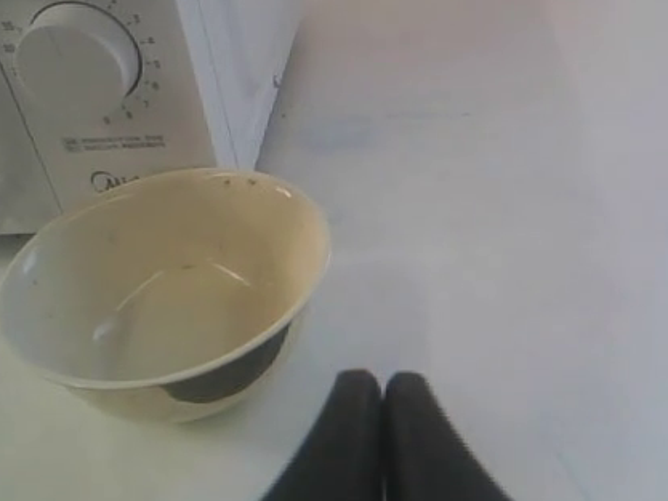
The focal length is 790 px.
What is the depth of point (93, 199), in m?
0.34
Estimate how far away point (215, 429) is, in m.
0.30
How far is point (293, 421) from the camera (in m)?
0.30
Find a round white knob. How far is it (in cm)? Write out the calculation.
Position in the image: (79, 63)
Endpoints: (46, 108), (108, 16)
Span in pixels = √((108 − 46)² + (108 − 16)²) = 111 px
True span ≈ 4.6 cm
Distance from the camera = focal length × true span / span in pixels = 790 × 4.6 / 111 = 32.7 cm
